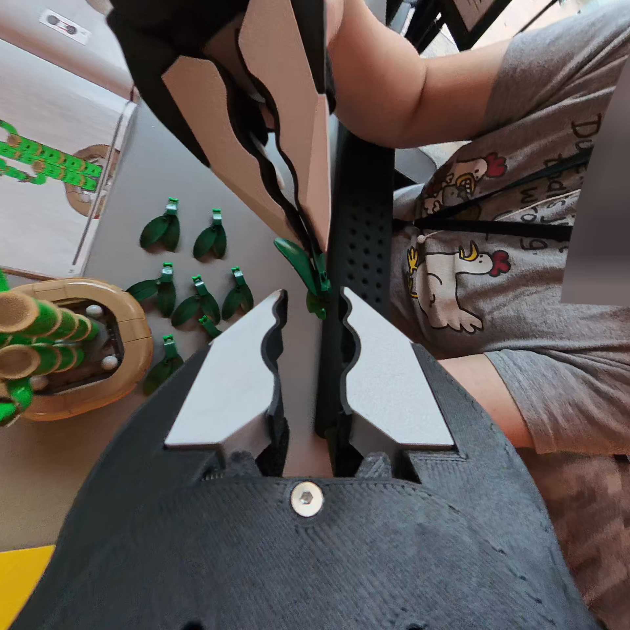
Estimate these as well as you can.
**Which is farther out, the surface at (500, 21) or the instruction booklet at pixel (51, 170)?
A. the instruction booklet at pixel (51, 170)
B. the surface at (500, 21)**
B.

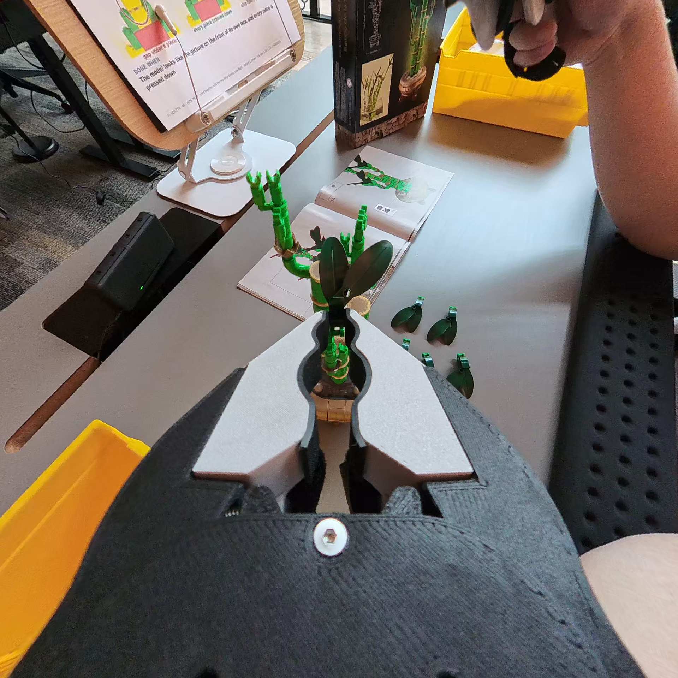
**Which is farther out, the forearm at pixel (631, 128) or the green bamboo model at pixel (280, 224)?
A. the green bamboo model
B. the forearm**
B.

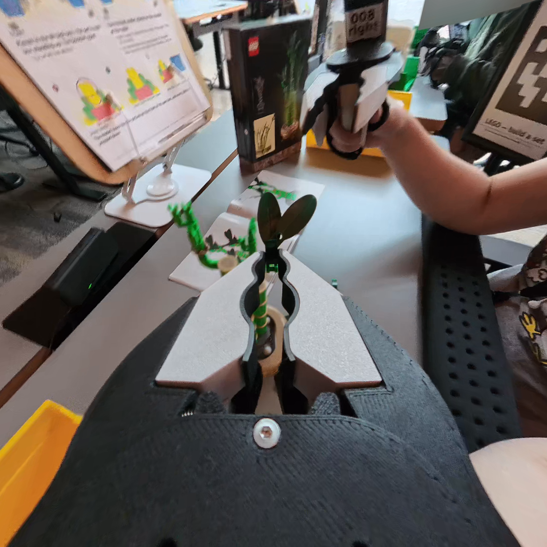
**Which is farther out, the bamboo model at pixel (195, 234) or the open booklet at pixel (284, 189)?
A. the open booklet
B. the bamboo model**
A.

